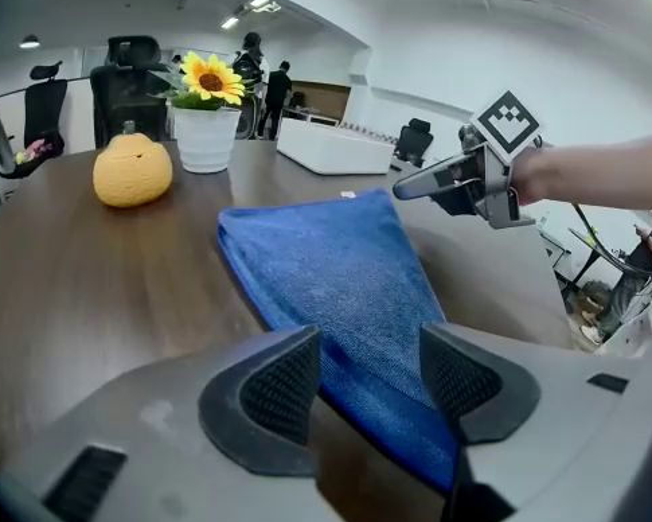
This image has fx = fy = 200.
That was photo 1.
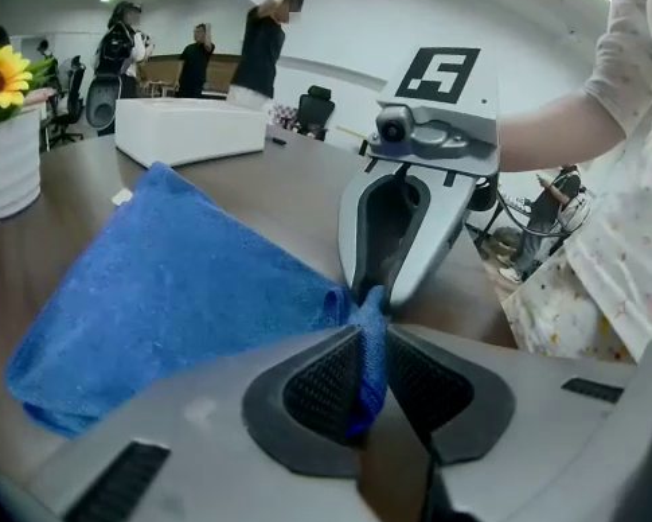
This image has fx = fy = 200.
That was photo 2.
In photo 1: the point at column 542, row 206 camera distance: 147.8 cm
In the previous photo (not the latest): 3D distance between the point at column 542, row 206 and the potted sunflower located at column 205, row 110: 296.9 cm
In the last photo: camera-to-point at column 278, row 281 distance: 15.5 cm
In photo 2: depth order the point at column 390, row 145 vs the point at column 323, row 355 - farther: The point at column 390, row 145
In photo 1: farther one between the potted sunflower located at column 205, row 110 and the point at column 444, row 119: The point at column 444, row 119
